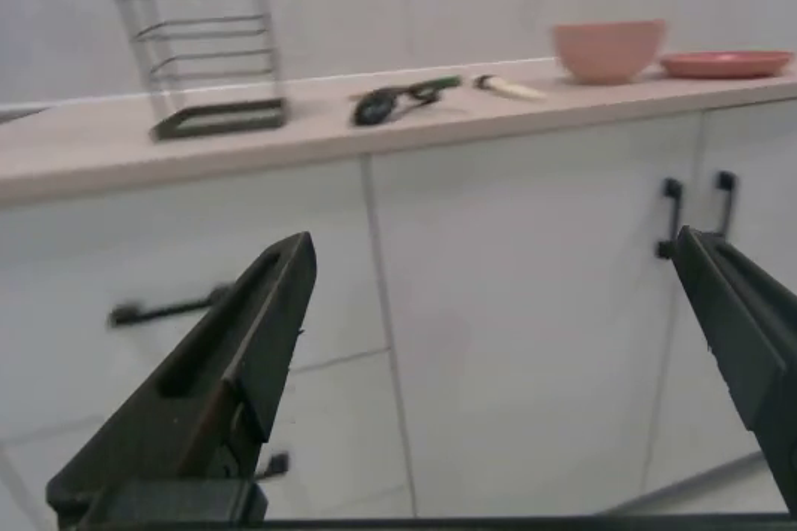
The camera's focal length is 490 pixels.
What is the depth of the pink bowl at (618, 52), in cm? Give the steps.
Real size ≈ 12.3 cm
Edge pixels: (558, 56), (656, 51)
Size in the image = √((656 - 558)² + (56 - 51)²) = 98 px
Depth = focal length · real size / size in the image = 490 · 12.3 / 98 = 61.5 cm
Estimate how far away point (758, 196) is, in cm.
65.5
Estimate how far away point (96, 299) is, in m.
0.432
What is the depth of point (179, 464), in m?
0.068
